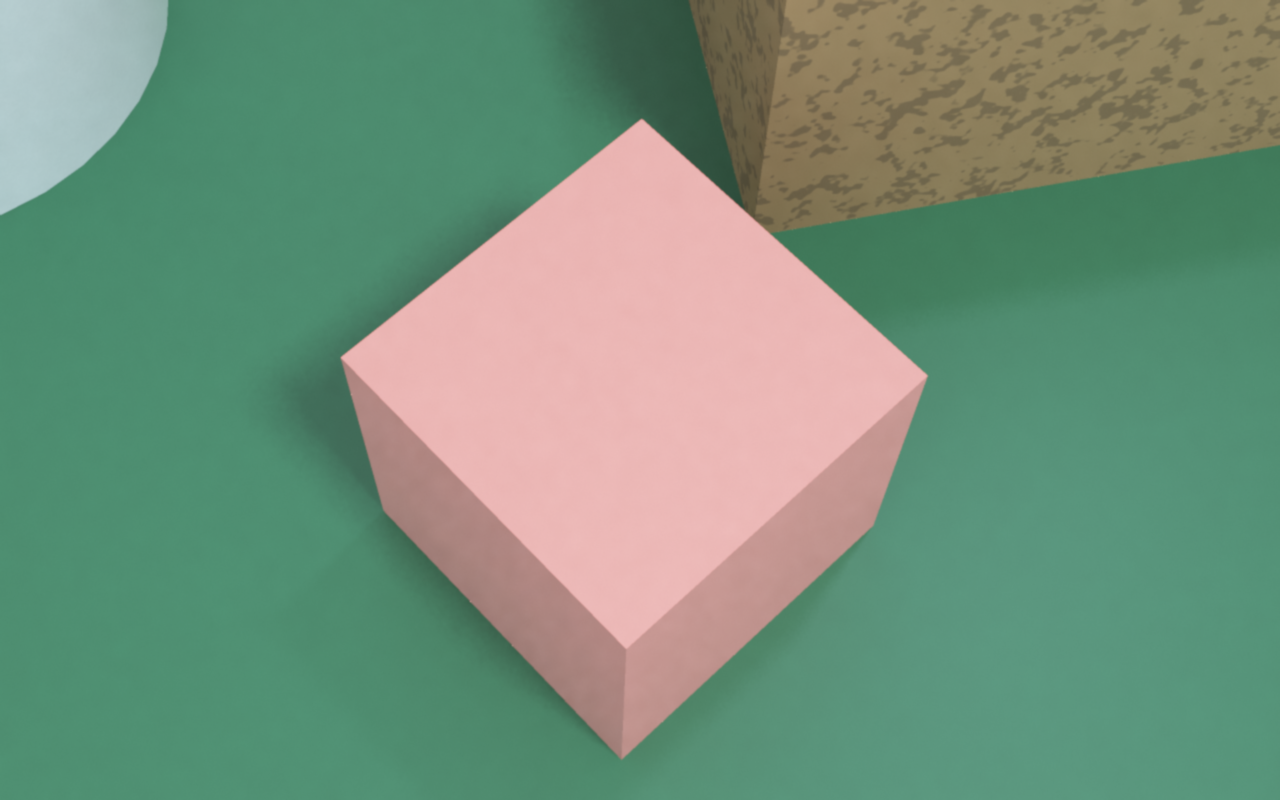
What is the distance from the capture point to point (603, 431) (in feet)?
0.740

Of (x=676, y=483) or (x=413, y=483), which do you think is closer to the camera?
(x=676, y=483)

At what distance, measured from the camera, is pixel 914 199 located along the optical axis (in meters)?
0.295

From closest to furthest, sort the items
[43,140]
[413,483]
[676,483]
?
[676,483] < [413,483] < [43,140]

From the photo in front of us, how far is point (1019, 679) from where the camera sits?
26.6 centimetres

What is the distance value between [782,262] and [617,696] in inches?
2.27

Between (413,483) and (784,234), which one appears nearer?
(413,483)

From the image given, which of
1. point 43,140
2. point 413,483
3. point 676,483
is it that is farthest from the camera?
point 43,140

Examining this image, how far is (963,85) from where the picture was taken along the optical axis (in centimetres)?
26.8

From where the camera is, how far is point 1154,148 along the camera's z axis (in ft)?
0.972

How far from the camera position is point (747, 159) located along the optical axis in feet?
0.941

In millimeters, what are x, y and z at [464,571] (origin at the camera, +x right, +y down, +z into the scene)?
(-24, 23, 258)

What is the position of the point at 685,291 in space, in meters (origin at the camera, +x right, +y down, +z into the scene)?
(0.006, -0.013, 0.234)

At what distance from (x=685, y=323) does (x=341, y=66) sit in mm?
103

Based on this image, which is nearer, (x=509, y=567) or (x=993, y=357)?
(x=509, y=567)

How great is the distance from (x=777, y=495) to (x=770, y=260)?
1.24 inches

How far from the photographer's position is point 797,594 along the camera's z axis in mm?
269

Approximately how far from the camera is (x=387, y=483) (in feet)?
0.848

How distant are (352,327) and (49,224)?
2.01 inches

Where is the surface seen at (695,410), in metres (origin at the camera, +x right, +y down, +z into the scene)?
(0.007, 0.001, 0.227)

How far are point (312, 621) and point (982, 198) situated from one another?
123mm

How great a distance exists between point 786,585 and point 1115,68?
89mm

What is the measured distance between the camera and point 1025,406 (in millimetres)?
284
